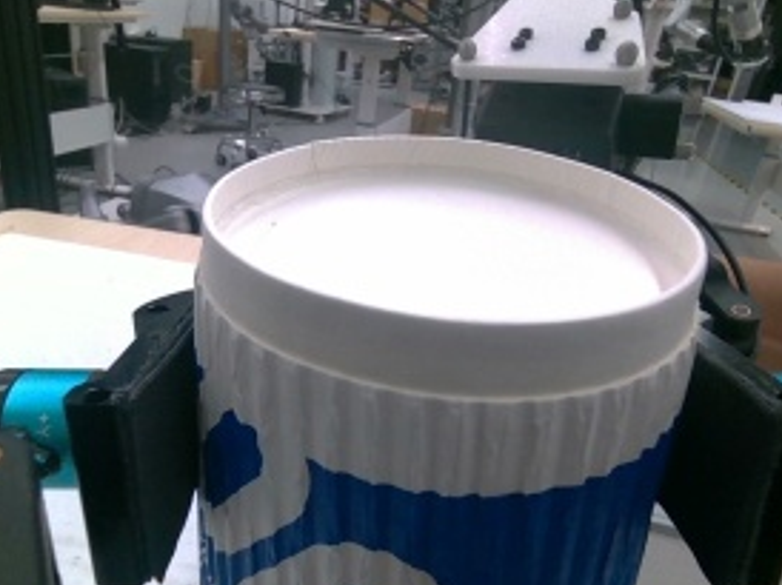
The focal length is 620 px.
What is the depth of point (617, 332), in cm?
6.5
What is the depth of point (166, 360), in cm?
8.3
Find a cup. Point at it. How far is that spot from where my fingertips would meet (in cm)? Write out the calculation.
Where the fingertips would meet: pixel (410, 365), depth: about 11.4 cm
Cup: pixel (452, 412), depth: about 6.5 cm
Forward = object depth - fingertip depth = 6.5 - 11.4 = -4.9 cm
Right of the fingertips: about 0.0 cm
Down from the fingertips: about 0.2 cm
Distance = sqrt(forward^2 + right^2 + down^2) = sqrt((-4.9)^2 + 0.0^2 + 0.2^2) = 4.9 cm
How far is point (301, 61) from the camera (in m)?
4.993
